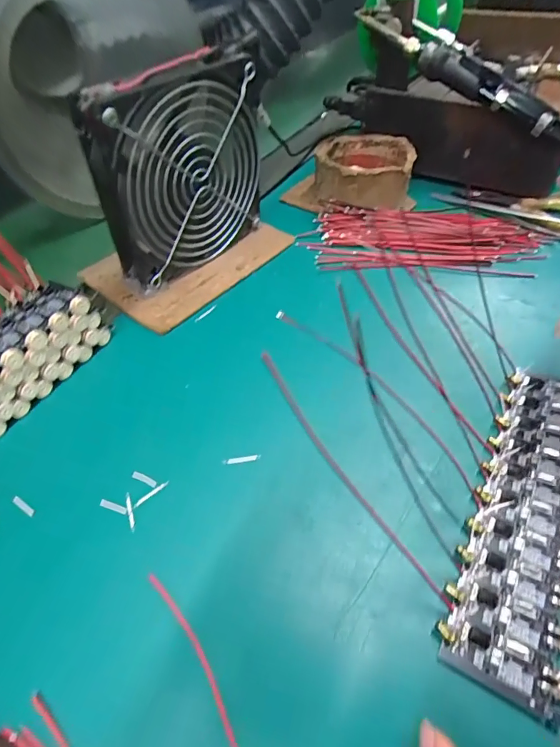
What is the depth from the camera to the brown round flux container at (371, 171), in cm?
37.8
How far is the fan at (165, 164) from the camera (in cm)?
28.5
